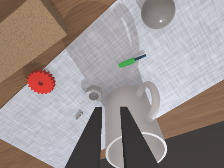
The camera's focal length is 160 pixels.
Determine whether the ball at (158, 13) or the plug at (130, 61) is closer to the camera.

Between the ball at (158, 13) and the plug at (130, 61), the one more in the foreground is the ball.

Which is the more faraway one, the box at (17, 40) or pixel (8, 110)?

From the camera's viewpoint, the farther of the box at (17, 40) and pixel (8, 110) is pixel (8, 110).

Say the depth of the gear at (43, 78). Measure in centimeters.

From the viewpoint of this photo, the gear at (43, 78) is 24.6 centimeters away.

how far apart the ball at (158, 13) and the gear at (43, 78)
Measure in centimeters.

The 3D distance between the ball at (158, 13) and the gear at (43, 78) comes to 18.4 centimeters.

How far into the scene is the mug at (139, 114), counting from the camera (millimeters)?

The mug at (139, 114) lies at roughly 212 millimeters from the camera.

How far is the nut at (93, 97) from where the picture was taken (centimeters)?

From the lens, the nut at (93, 97) is about 27.4 centimeters away.

